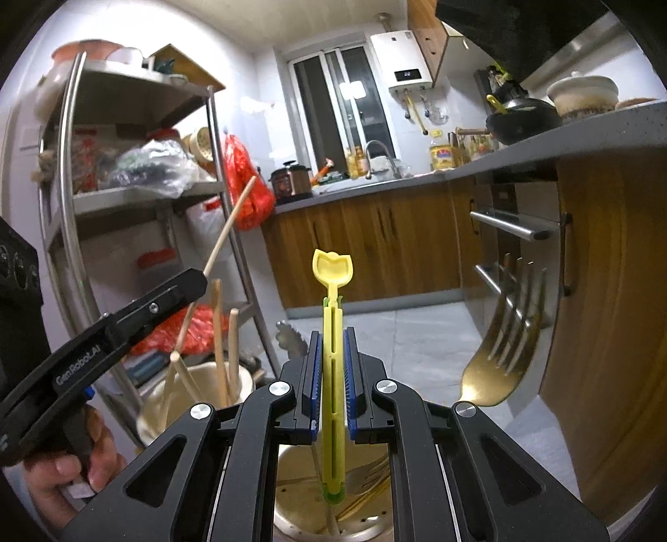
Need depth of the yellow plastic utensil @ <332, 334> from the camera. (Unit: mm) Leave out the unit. 123
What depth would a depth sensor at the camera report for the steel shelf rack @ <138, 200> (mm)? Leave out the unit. 445
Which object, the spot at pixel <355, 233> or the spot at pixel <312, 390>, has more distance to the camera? spot at pixel <355, 233>
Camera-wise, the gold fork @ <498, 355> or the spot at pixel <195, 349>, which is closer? gold fork @ <498, 355>
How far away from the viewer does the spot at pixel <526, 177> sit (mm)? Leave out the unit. 439
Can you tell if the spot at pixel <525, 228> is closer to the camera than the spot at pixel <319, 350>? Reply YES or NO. NO.
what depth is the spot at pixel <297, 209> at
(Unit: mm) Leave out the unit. 1535
